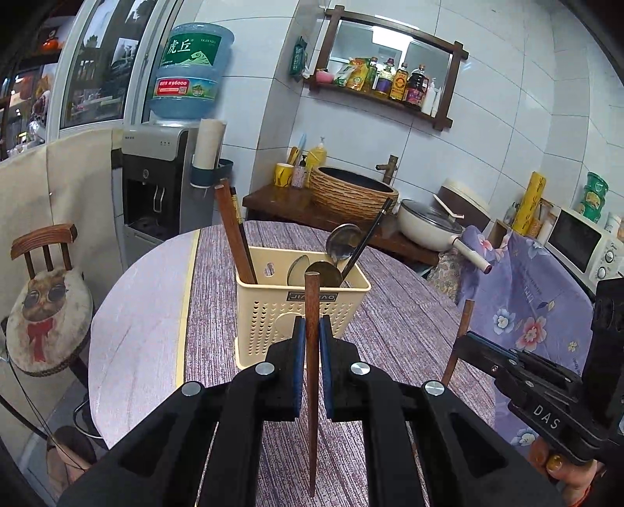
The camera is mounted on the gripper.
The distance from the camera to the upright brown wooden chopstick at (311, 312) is 0.115 m.
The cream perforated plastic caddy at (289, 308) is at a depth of 0.238 m.
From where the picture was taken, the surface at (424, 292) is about 0.583 m away.
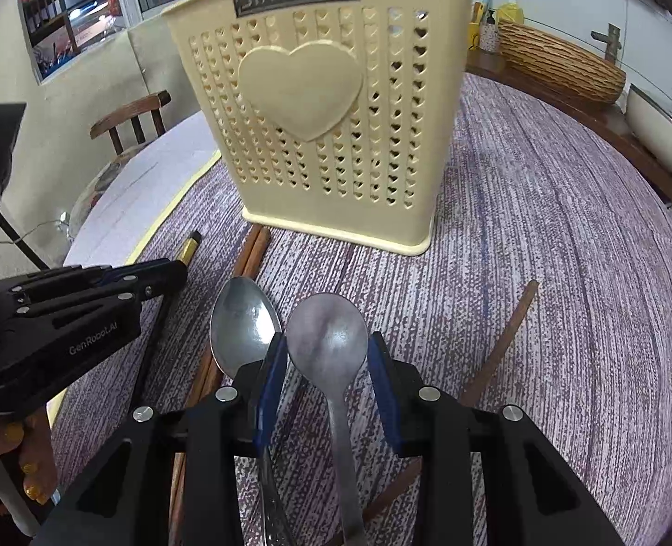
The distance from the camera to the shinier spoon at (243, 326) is 0.136 m.
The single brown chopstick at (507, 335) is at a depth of 0.131 m.
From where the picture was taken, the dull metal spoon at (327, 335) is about 0.128 m away.
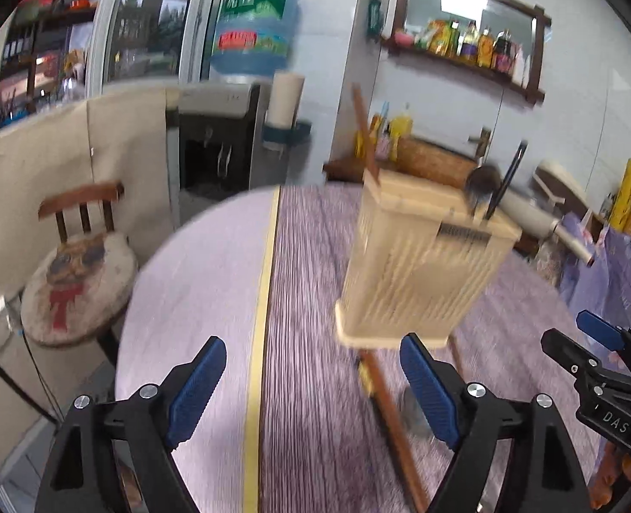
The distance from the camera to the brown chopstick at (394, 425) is 0.180 m.
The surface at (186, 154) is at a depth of 0.799 m.
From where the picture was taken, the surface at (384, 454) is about 0.161 m away.
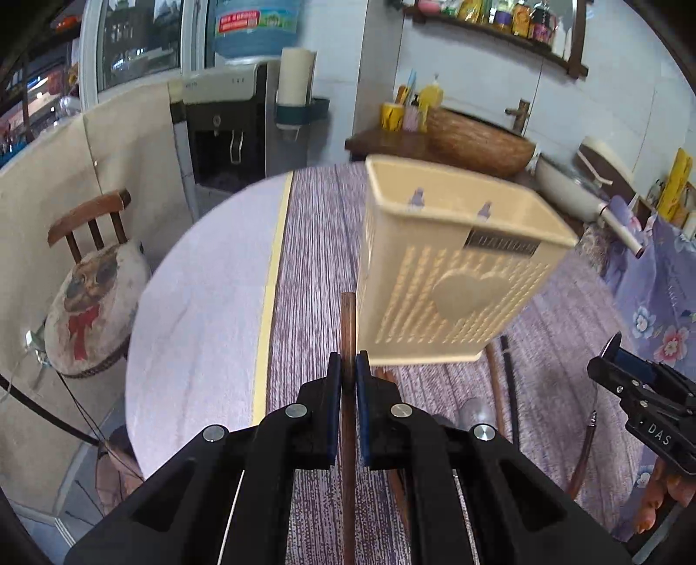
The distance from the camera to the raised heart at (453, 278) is 0.148 m.
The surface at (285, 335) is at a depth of 0.239 m.
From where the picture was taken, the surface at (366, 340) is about 0.204 m away.
